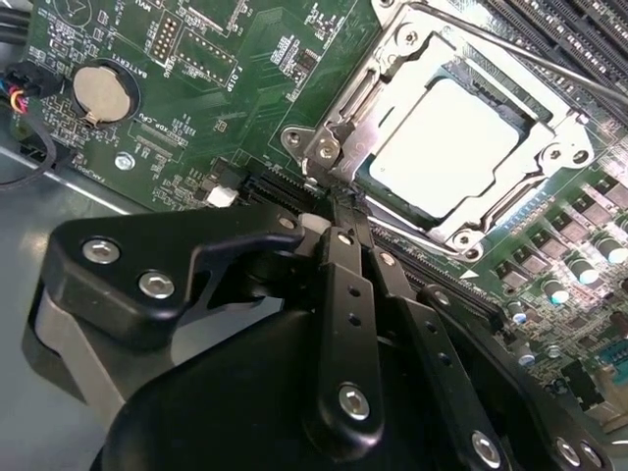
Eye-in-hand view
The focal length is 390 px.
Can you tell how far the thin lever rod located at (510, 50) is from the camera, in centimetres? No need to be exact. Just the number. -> 13
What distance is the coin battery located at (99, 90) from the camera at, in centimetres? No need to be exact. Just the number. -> 14
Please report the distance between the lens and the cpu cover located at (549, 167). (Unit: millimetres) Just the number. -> 144
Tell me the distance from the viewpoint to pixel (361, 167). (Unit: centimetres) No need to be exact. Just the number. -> 15
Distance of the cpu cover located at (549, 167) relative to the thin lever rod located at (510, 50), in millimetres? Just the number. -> 46
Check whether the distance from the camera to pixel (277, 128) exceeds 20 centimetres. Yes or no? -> no
